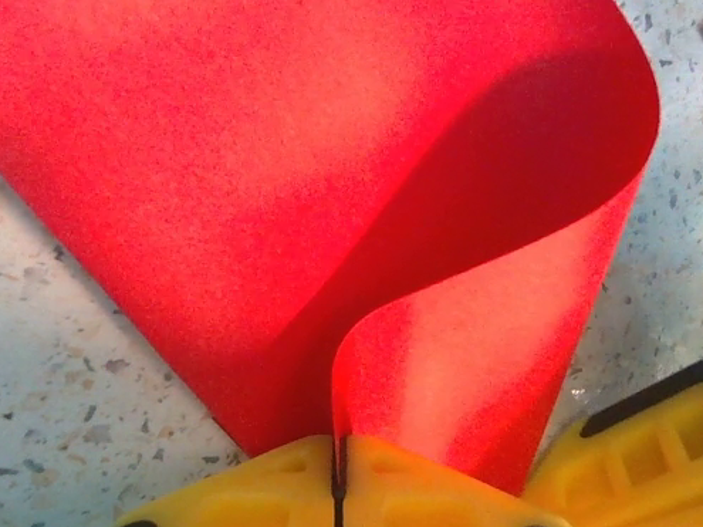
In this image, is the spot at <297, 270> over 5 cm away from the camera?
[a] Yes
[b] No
a
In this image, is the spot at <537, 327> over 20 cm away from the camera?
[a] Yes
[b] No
b
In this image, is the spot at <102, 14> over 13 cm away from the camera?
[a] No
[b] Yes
a
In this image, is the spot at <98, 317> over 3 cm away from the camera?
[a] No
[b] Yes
b
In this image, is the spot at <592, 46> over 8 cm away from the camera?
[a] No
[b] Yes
b
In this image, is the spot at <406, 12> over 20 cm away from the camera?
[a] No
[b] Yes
a
